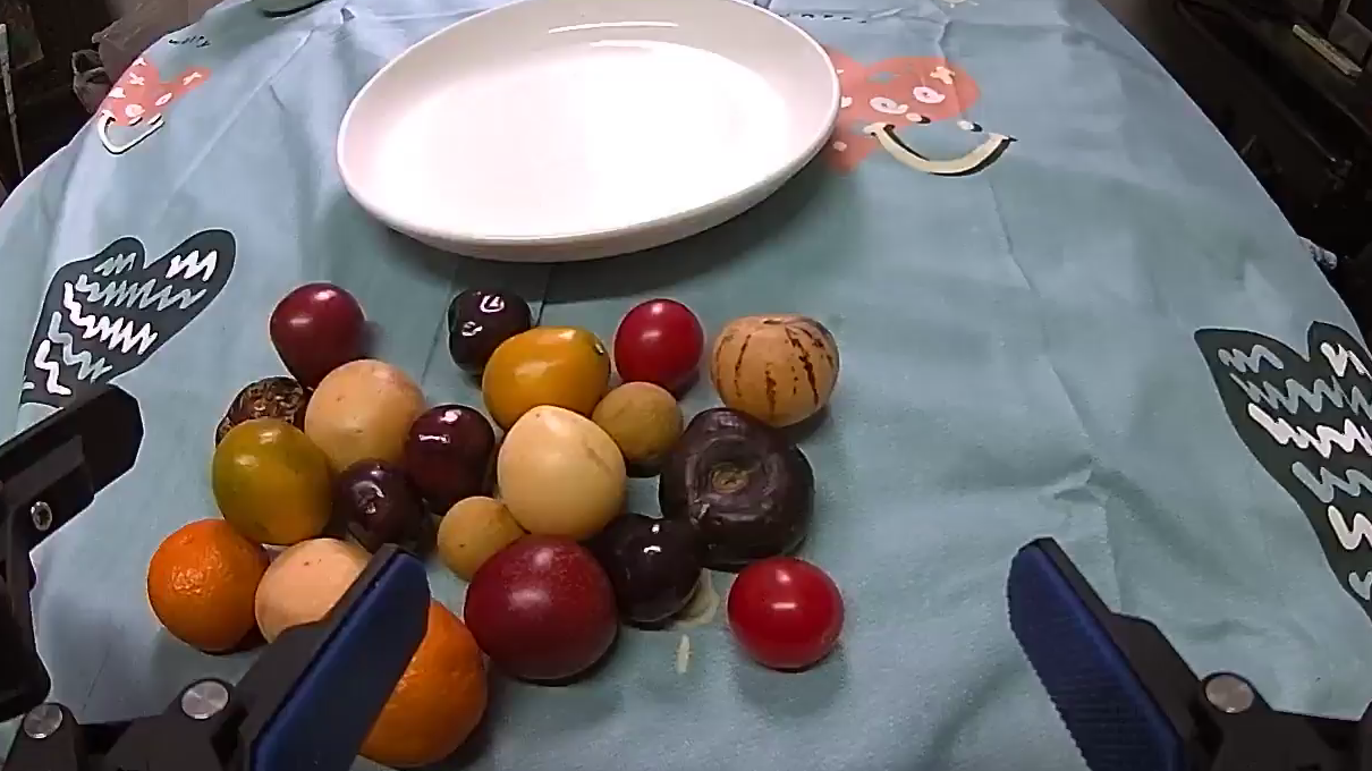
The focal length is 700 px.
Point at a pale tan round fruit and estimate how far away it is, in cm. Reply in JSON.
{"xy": [562, 476], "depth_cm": 18.7}
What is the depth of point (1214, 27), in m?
0.89
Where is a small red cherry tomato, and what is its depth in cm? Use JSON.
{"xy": [784, 609], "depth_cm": 16.9}
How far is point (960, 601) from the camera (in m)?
0.19
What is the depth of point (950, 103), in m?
0.37
